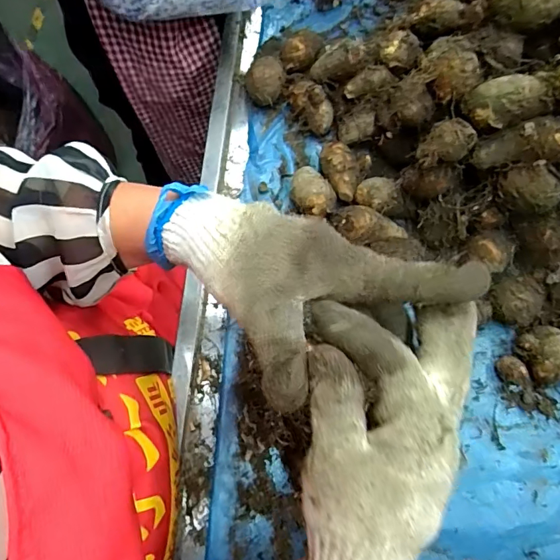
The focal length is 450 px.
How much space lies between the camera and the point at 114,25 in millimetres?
520

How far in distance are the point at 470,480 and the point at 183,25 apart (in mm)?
585

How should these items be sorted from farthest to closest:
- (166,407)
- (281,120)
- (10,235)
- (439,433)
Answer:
(281,120) > (166,407) > (10,235) > (439,433)

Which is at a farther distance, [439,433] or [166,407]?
[166,407]

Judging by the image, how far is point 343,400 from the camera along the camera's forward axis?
22.2 cm

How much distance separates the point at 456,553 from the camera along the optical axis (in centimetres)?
39.9

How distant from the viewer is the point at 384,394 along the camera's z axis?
217mm

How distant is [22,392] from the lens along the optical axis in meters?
0.190

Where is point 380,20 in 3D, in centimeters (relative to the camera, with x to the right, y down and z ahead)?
(12.9, -33.6, 57.7)

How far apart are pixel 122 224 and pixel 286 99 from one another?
1.047ft

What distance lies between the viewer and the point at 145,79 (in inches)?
22.81

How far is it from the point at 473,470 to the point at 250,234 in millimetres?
330

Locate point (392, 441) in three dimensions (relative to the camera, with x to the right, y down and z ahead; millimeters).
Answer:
(53, 76, 212)

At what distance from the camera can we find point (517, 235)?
0.430 m

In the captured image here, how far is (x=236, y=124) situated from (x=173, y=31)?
0.443ft

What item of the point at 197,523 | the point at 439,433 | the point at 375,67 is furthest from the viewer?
the point at 375,67

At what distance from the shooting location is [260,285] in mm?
243

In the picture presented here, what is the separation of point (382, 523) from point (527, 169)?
328 millimetres

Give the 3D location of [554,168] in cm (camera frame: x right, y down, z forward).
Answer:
(23.8, -9.7, 38.9)

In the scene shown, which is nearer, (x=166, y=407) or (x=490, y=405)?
(x=166, y=407)

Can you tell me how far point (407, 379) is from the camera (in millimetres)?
214

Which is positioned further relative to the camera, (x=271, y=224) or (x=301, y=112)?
(x=301, y=112)

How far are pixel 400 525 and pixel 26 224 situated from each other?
10.39 inches
